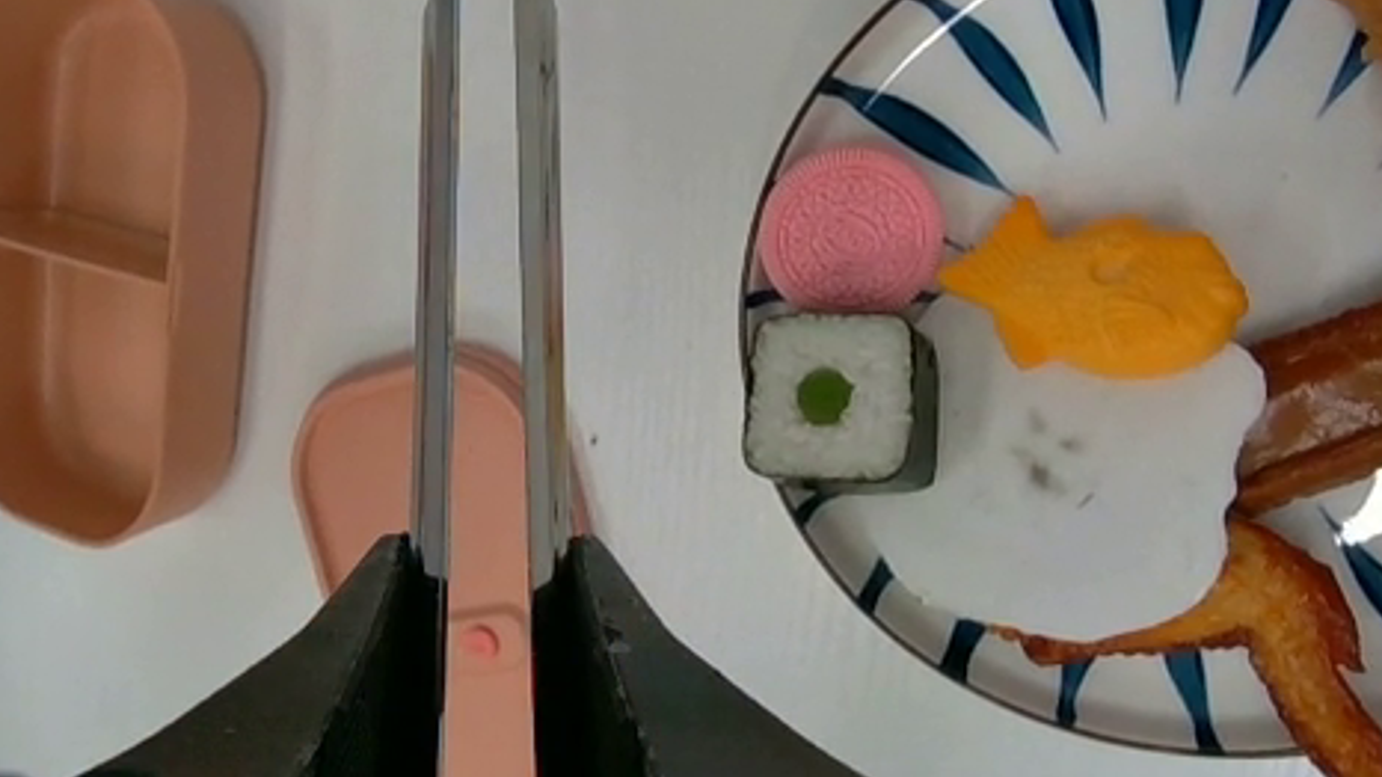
Quick check: the sushi roll wider than 0.02 metres?
Answer:
Yes
How far from the camera would you say the sushi roll is? Answer in m. No need to be exact. Just the number.
Answer:
0.28
Give me the direct distance from the fried nugget at 1273,603 to the plate at 1134,51. Answer in m. No need to be exact. Just the number.
Answer:
0.13
